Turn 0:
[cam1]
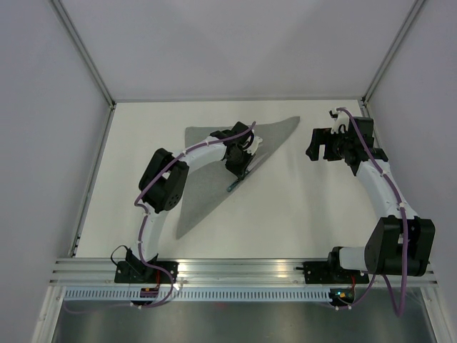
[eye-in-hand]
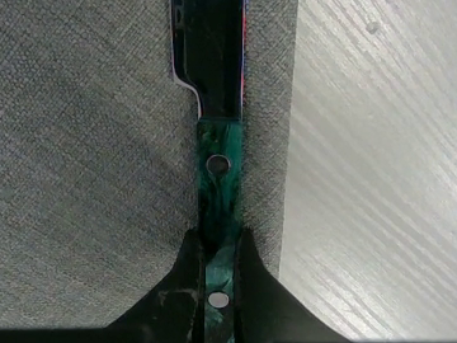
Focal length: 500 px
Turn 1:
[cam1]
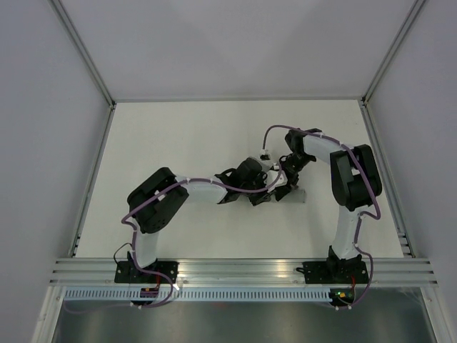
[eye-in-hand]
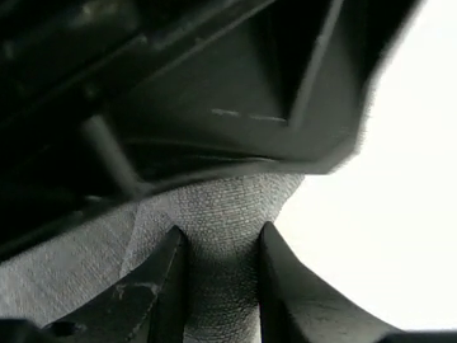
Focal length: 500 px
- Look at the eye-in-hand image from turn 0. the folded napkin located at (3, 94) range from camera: 119 mm
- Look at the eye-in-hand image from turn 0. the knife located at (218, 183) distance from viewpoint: 134 mm
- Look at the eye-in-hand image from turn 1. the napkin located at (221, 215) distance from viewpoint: 138 mm
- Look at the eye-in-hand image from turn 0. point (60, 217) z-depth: 137 mm
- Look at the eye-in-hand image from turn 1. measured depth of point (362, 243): 161 mm
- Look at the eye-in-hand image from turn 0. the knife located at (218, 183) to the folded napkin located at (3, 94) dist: 58 mm
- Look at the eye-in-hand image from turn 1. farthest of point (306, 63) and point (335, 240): Point (335, 240)
